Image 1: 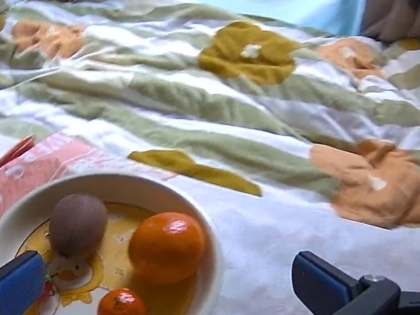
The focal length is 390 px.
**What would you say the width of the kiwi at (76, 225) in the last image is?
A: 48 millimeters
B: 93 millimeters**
A

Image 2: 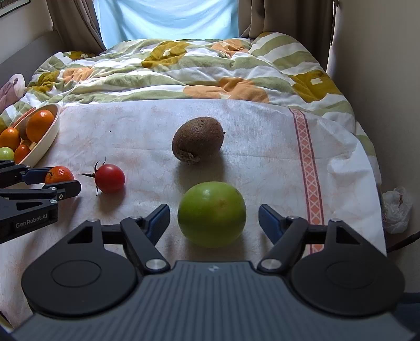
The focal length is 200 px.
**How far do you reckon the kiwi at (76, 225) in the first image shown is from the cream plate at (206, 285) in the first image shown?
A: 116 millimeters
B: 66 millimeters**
A

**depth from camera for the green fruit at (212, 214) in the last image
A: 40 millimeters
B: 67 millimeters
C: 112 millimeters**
C

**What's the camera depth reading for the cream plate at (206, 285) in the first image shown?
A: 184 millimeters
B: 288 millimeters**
B

